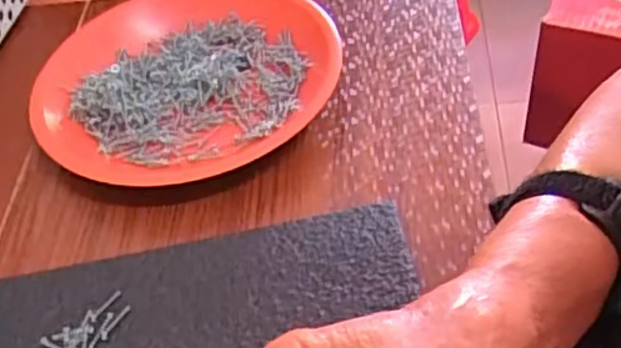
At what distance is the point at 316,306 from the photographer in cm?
35.9

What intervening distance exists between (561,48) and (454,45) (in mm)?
168

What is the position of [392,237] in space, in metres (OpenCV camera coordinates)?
(0.043, 0.033, 0.380)

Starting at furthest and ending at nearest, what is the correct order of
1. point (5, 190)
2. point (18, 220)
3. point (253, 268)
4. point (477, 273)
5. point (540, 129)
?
1. point (540, 129)
2. point (5, 190)
3. point (18, 220)
4. point (253, 268)
5. point (477, 273)

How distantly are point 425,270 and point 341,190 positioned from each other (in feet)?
0.233

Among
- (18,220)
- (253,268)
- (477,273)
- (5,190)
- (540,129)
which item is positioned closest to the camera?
(477,273)

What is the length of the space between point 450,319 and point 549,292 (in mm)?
47

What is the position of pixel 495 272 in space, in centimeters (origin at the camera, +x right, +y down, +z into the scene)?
(6.2, 3.3, 24.2)

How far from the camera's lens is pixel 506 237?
0.267 meters

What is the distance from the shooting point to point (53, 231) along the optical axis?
1.405 feet

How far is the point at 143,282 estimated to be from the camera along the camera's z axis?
0.382 metres

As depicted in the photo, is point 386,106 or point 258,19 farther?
point 258,19

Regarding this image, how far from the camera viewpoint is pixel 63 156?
432 mm

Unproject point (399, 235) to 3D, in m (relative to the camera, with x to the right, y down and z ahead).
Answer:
(0.046, 0.032, 0.380)

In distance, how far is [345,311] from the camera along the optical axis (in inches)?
14.00

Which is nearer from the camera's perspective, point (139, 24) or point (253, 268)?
point (253, 268)

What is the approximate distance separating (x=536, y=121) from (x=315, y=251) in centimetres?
36.4

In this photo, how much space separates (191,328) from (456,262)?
13.6 centimetres

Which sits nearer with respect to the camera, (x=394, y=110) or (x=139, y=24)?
(x=394, y=110)

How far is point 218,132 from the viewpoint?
1.500 feet

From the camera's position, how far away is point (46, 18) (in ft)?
1.918

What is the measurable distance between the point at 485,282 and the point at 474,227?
14.9cm

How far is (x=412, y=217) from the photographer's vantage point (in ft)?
1.295
